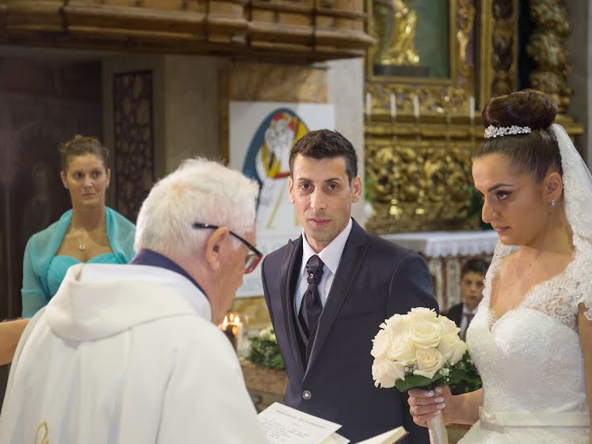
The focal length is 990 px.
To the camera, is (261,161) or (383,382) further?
(261,161)

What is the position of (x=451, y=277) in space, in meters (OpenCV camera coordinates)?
(1.56, 0.56, 9.83)

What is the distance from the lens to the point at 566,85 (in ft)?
39.6

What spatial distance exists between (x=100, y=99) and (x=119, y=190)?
79 centimetres

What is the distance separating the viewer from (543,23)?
11545 millimetres

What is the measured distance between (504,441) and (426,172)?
7.78m

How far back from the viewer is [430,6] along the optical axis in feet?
35.9

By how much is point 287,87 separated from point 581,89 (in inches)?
227

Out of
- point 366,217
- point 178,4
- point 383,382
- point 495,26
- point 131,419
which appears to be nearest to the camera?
point 131,419

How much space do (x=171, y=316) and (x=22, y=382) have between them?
437 millimetres

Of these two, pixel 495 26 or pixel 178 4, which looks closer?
pixel 178 4

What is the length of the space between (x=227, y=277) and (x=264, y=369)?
11.7 ft

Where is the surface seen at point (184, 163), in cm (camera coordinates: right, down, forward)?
(-29, -15, 259)

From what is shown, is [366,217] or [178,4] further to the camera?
[366,217]

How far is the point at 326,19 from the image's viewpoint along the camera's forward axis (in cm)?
688

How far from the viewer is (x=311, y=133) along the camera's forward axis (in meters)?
3.66

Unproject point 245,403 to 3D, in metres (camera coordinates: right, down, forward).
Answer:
(-0.11, 0.39, 2.14)

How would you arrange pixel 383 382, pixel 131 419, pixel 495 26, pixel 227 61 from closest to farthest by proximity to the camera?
pixel 131 419
pixel 383 382
pixel 227 61
pixel 495 26

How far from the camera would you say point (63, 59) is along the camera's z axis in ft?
25.1

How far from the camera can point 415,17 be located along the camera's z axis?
10675 millimetres

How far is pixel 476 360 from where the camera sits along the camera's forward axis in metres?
3.12

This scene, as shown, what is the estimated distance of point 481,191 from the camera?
10.2ft

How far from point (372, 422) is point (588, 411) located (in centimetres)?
74
